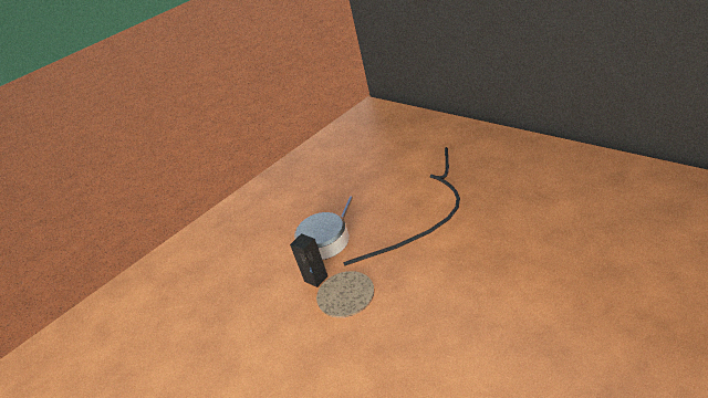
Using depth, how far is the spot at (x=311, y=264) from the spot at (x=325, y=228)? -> 0.09 meters
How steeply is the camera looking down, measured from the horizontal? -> 36°
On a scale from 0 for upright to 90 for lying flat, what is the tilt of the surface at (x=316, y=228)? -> 90°
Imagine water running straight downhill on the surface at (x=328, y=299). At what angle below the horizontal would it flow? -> 0°
